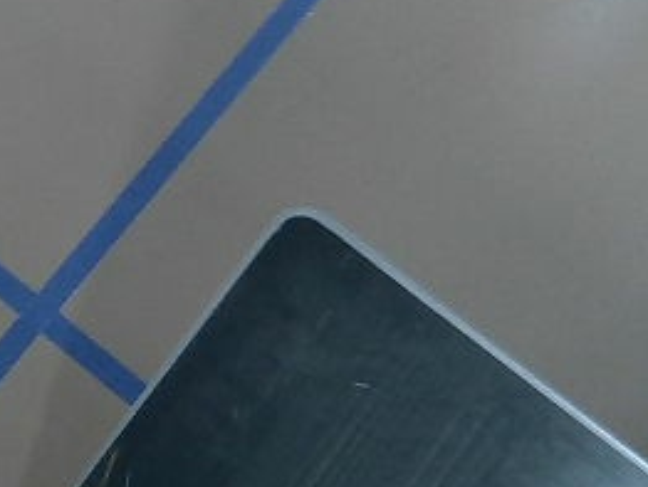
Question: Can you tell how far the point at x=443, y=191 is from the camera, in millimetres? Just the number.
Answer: 435

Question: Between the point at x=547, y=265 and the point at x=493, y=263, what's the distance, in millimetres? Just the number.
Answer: 20

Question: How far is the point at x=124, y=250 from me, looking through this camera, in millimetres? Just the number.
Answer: 416

